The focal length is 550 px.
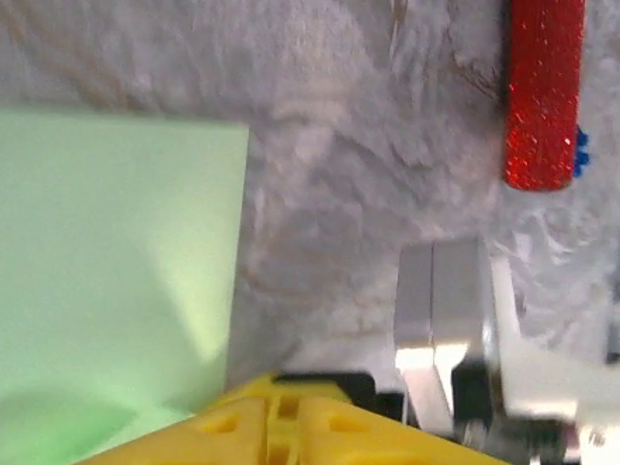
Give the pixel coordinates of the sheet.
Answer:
(82, 288)

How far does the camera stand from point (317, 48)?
0.225 meters

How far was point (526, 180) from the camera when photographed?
34.5 centimetres

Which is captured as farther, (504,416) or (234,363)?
(234,363)

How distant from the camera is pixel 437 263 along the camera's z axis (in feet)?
0.470

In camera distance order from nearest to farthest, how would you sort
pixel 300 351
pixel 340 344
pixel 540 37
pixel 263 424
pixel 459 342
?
pixel 263 424
pixel 459 342
pixel 300 351
pixel 340 344
pixel 540 37

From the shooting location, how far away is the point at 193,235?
19.5 cm

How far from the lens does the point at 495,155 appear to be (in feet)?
1.162

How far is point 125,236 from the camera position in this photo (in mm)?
176

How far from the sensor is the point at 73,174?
160 mm

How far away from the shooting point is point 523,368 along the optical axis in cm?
12.7

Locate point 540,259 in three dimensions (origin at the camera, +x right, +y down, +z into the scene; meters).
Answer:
(0.176, 0.020, 0.436)

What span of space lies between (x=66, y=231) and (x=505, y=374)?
12.6 centimetres

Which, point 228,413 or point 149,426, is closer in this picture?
point 228,413

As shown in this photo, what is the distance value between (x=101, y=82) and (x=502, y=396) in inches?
5.45

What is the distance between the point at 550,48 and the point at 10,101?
28.1cm

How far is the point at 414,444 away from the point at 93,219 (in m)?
0.128

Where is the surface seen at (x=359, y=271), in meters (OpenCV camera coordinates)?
(0.023, 0.019, 0.271)
